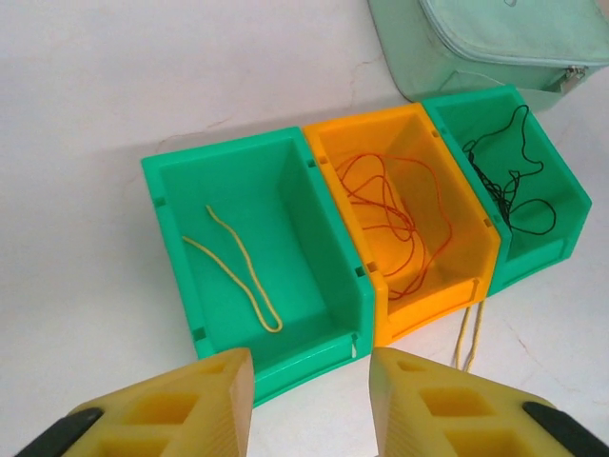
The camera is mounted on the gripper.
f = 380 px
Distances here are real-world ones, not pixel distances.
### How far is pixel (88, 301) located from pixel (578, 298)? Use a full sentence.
Going straight from pixel (88, 301) to pixel (578, 298) covers 47.0 cm.

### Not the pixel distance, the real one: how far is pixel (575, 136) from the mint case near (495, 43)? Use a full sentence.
A string stretched from pixel (575, 136) to the mint case near (495, 43) would measure 21.2 cm.

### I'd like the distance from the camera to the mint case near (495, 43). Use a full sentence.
Relative to the camera, the mint case near (495, 43) sits at a depth of 38.0 cm.

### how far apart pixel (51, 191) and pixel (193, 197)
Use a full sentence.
The distance separating pixel (51, 191) and pixel (193, 197) is roughly 11.7 cm.

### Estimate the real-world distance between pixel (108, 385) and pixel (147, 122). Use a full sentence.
In the real scene, pixel (108, 385) and pixel (147, 122) are separated by 22.7 cm, point to point.

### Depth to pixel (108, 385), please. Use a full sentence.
Seen from the camera, pixel (108, 385) lies at a depth of 26.4 cm.

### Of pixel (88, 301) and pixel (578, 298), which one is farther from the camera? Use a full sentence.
Measured from the camera, the farther of pixel (578, 298) and pixel (88, 301) is pixel (578, 298).

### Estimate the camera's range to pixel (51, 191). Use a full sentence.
The z-distance from the camera to pixel (51, 191) is 30.4 cm.

